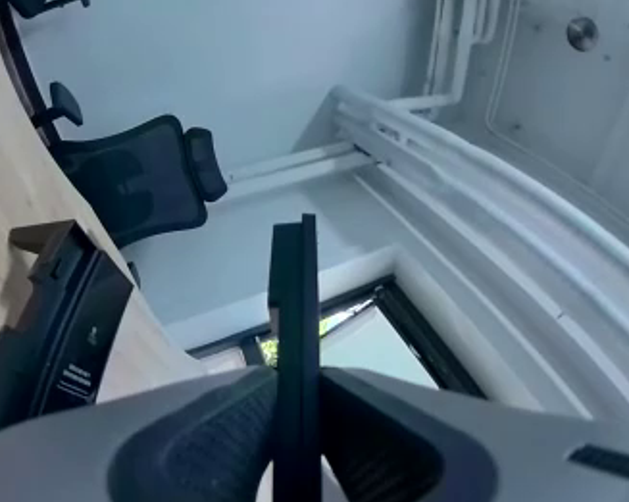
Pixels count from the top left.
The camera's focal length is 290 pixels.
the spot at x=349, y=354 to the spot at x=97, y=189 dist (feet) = 4.7
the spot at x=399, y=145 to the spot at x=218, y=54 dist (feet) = 3.8
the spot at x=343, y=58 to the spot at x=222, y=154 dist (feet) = 3.4
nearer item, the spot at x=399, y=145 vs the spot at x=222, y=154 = spot at x=399, y=145
